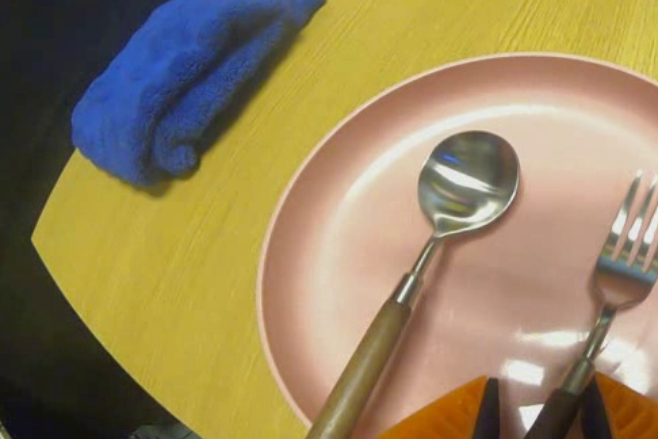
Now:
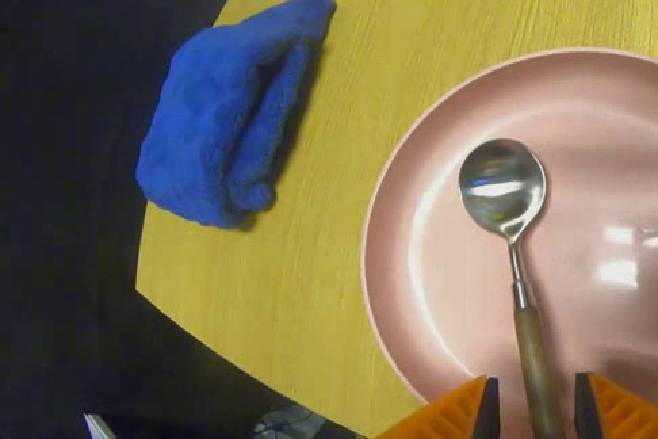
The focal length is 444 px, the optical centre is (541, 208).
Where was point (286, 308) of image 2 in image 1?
[169, 289]
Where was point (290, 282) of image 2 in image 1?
[182, 260]
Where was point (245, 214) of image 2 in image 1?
[161, 176]
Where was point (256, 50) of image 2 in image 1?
[236, 10]
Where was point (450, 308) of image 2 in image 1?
[355, 314]
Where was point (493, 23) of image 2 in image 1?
[478, 37]
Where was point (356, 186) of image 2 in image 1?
[286, 167]
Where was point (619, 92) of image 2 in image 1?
[599, 108]
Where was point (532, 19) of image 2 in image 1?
[519, 39]
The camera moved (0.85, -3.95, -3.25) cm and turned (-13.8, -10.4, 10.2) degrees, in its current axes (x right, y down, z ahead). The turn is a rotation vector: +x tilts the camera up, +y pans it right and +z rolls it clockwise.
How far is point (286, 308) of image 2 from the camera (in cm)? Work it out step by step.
In image 1: (169, 289)
Lens distortion: too large to triangulate
Estimated depth ≈ 24.9 cm
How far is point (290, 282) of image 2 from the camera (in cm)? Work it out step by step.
In image 1: (182, 260)
Lens distortion: too large to triangulate
Estimated depth ≈ 25.2 cm
